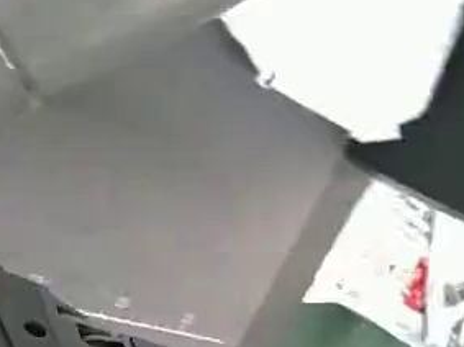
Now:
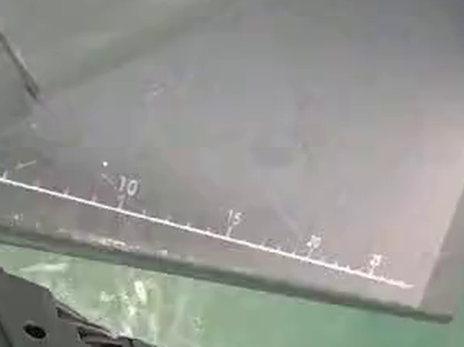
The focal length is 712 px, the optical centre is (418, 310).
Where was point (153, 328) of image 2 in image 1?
out of view
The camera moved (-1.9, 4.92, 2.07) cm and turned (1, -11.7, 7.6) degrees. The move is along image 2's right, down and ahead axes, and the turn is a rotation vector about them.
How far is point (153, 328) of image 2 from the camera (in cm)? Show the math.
In image 1: out of view, so can't triangulate
Depth ≈ 30.8 cm
